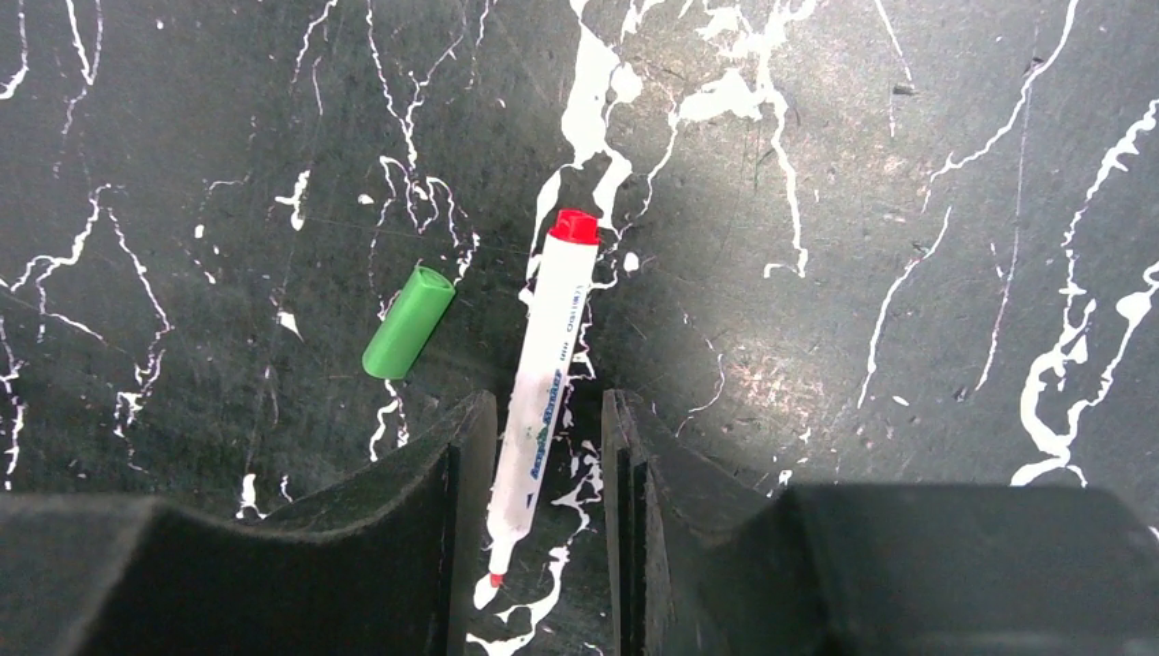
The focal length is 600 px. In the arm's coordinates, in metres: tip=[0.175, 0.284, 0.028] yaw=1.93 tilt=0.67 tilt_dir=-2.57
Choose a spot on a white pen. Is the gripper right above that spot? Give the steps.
White pen: at (573, 238)
Spot straight below the gripper: (551, 394)
Offset right in the picture ≈ 0.006 m
Offset up in the picture ≈ 0.041 m
Picture right, in the arm's axes = (cos(yaw), sin(yaw)) = (cos(1.93), sin(1.93)) = (-0.352, 0.936)
Picture up, in the arm's axes = (-sin(yaw), cos(yaw)) = (-0.936, -0.352)
Move = offset right × picture right + offset up × picture up = 0.006 × (-0.352, 0.936) + 0.041 × (-0.936, -0.352) = (-0.040, -0.009) m
Target = tip + move = (0.175, 0.284) + (-0.040, -0.009) = (0.135, 0.275) m
Length of the move = √((-0.040)² + (-0.009)²) = 0.041 m
Lined up (within 0.02 m)? 0.041 ≥ 0.02, so no
